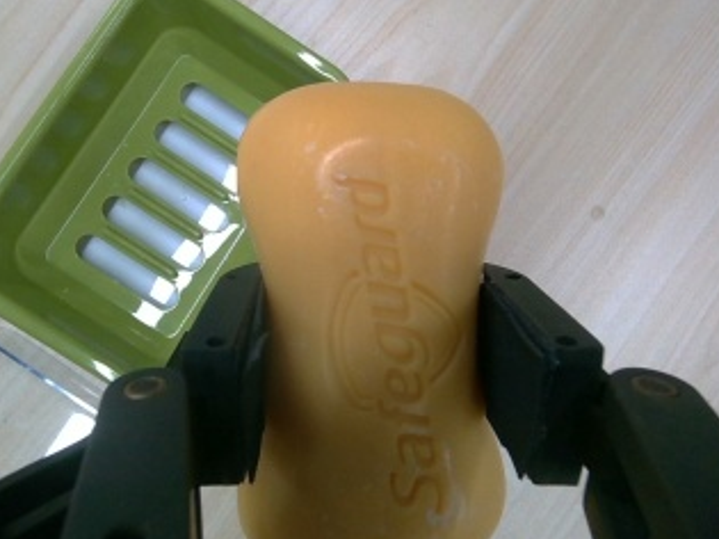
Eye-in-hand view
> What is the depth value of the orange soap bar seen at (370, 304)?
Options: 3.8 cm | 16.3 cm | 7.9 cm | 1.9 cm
7.9 cm
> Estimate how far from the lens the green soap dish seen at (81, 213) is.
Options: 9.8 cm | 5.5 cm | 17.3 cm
17.3 cm
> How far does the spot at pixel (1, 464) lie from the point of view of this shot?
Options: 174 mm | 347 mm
174 mm
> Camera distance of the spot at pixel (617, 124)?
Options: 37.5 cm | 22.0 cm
22.0 cm
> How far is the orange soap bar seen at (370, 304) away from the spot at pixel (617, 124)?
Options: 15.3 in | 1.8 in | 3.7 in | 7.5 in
7.5 in
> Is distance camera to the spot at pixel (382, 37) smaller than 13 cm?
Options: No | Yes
No
